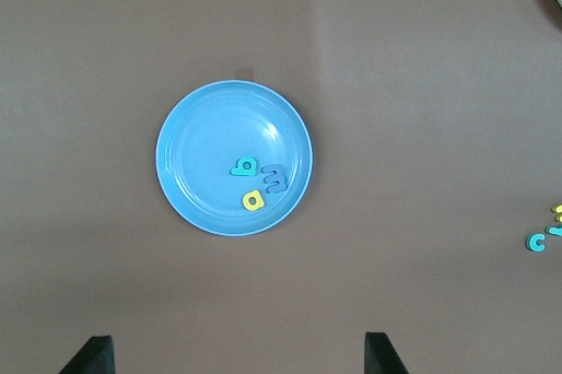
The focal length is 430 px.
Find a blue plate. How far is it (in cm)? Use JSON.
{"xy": [229, 121], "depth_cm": 55.2}
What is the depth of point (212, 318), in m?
0.580
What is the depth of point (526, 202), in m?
0.582
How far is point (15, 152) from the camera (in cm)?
55.0
